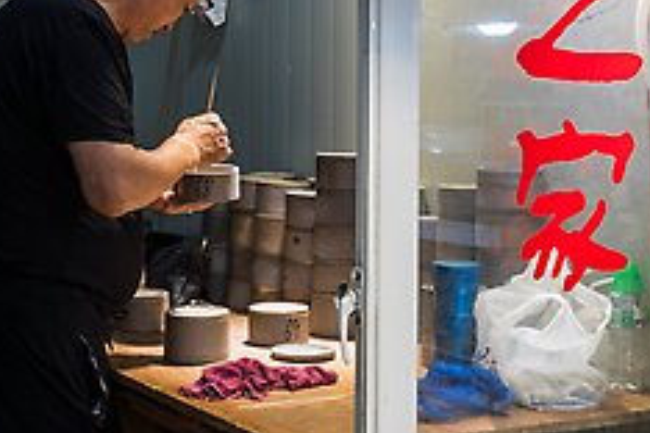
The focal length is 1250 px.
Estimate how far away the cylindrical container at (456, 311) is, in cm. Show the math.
Edges: (456, 260), (456, 363)
Actual span ≈ 16.2 cm
Span in pixels = 363 − 260 = 103 px
Distance from the camera = focal length × actual span ÷ span in pixels = 1250 × 16.2 ÷ 103 = 196.6 cm
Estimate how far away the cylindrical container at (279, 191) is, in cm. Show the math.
Edges: (256, 185), (308, 185)
Actual span ≈ 13.2 cm
Span in pixels = 308 − 256 = 52 px
Distance from the camera = focal length × actual span ÷ span in pixels = 1250 × 13.2 ÷ 52 = 317.3 cm
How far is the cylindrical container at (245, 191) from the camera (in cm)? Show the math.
Edges: (246, 173), (242, 212)
Actual span ≈ 10.1 cm
Span in pixels = √((246 − 242)² + (212 − 173)²) = 39 px
Distance from the camera = focal length × actual span ÷ span in pixels = 1250 × 10.1 ÷ 39 = 323.7 cm
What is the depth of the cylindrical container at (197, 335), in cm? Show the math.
Edges: (164, 335), (230, 335)
Actual span ≈ 14.9 cm
Span in pixels = 230 − 164 = 66 px
Distance from the camera = focal length × actual span ÷ span in pixels = 1250 × 14.9 ÷ 66 = 282.2 cm
